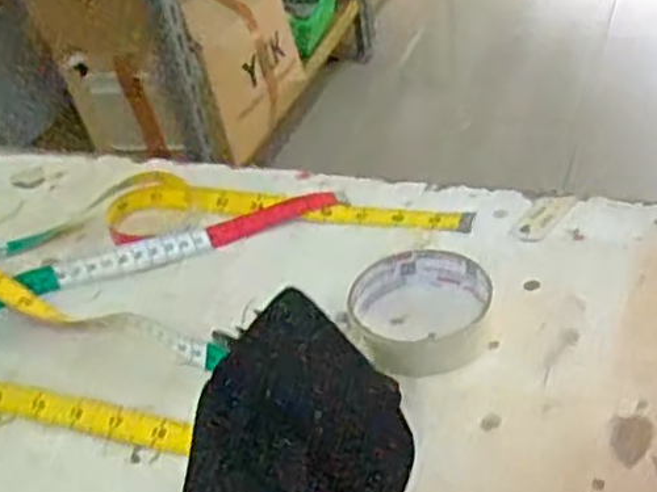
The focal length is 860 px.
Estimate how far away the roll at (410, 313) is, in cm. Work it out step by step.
Edge pixels: (346, 313), (488, 313)
Actual span ≈ 8.1 cm
Apparent span = 488 − 346 = 142 px
Depth = focal length × actual span / apparent span = 860 × 8.1 / 142 = 49.1 cm
